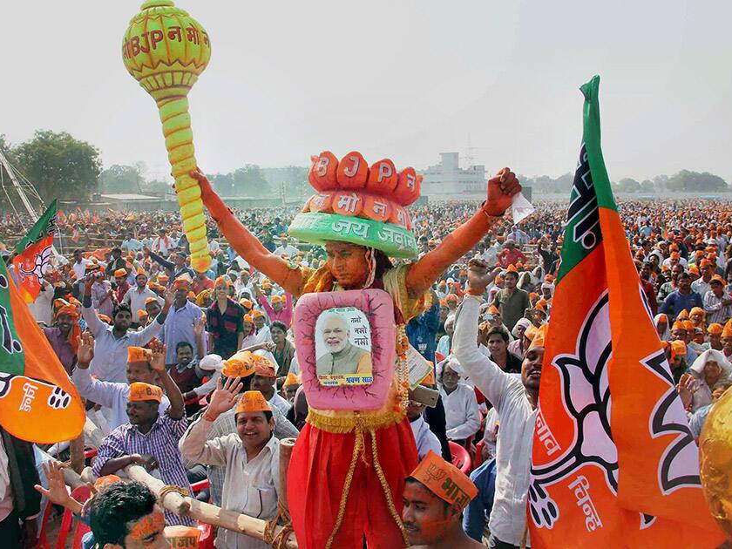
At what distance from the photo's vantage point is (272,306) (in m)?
9.40

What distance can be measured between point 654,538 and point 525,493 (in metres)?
1.18

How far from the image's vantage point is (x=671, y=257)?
13.7 m

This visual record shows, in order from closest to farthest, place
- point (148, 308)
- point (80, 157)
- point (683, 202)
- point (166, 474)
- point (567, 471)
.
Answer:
point (567, 471) < point (166, 474) < point (148, 308) < point (80, 157) < point (683, 202)

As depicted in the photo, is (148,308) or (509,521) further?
(148,308)

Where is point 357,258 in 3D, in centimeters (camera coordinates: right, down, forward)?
(-4, -7, 303)

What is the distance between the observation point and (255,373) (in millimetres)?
4625

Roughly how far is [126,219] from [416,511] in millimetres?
34112

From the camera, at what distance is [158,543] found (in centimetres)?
259

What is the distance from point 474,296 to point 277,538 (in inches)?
56.0

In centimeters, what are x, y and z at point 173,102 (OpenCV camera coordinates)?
(-87, -78, 315)

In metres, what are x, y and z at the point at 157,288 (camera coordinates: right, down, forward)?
(-3.12, 0.20, 10.42)

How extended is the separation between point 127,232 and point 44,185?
21.4 metres

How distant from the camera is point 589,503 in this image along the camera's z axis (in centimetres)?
247

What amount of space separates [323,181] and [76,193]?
155 ft

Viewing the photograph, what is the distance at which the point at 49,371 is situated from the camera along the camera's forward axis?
11.7ft

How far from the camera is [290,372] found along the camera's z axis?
5.74 metres

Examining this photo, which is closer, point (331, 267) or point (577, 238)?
point (577, 238)

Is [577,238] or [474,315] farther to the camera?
[474,315]

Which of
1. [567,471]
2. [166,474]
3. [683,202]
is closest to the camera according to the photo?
[567,471]

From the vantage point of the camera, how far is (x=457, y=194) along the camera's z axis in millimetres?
70802

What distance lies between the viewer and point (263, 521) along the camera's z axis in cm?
331

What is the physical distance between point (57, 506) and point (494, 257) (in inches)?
460
